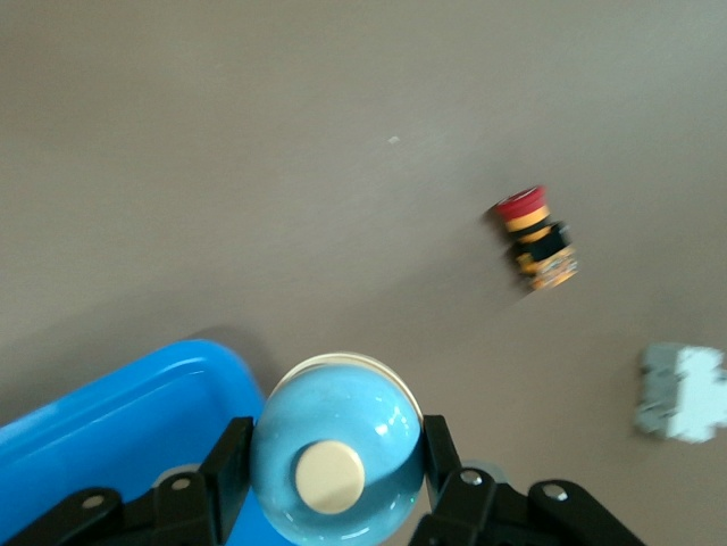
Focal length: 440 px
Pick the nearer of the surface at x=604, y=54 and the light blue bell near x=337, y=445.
The light blue bell near x=337, y=445 is in front.

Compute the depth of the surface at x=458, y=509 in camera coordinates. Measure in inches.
Roughly 3.9in from the viewpoint.

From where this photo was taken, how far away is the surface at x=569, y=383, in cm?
38.1cm from the camera.

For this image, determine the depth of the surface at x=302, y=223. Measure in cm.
About 32.5cm from the camera.

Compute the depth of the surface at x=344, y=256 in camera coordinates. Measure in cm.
About 33.3cm from the camera.

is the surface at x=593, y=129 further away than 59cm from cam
no

